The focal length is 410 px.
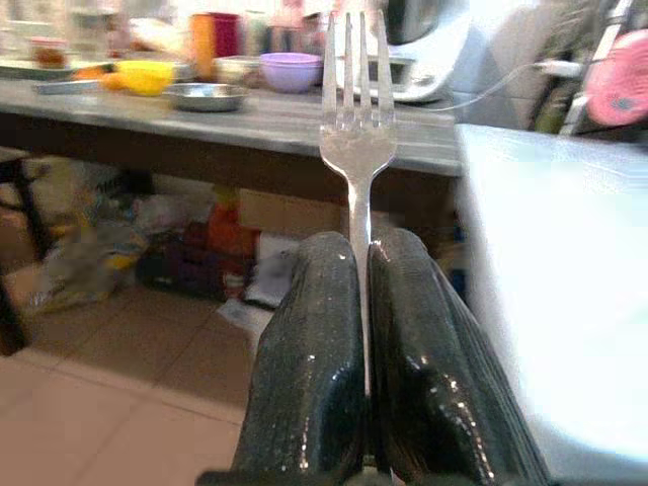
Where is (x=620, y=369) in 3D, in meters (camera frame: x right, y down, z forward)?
(0.147, 0.065, 0.199)

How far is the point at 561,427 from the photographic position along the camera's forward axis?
0.17 m

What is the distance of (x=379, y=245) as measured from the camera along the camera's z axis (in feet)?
0.28

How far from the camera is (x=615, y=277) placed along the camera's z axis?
28.9 centimetres

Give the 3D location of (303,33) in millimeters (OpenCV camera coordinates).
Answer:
(-45, -519, 1048)

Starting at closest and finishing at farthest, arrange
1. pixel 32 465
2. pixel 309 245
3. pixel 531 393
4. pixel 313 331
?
pixel 313 331, pixel 309 245, pixel 531 393, pixel 32 465

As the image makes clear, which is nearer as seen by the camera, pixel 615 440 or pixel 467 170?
pixel 615 440

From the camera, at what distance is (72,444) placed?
915 mm

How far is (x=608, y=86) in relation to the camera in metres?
0.69

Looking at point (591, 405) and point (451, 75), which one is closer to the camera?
point (591, 405)

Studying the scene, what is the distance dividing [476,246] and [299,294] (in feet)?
1.12

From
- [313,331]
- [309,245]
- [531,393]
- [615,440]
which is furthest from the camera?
[531,393]

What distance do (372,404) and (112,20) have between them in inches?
57.33

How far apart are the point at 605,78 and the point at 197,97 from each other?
69.2 centimetres

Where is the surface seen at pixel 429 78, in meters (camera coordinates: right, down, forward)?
(0.234, -0.338, 0.875)

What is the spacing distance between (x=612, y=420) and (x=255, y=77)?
98.0 centimetres

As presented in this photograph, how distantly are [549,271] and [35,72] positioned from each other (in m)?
1.07

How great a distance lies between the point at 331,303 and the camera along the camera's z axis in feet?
0.22

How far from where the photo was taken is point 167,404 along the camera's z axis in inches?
40.37

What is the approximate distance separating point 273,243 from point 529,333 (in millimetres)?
1031

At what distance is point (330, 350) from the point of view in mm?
58

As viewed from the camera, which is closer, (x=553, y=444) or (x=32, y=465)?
(x=553, y=444)

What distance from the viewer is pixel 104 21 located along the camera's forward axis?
1.18m
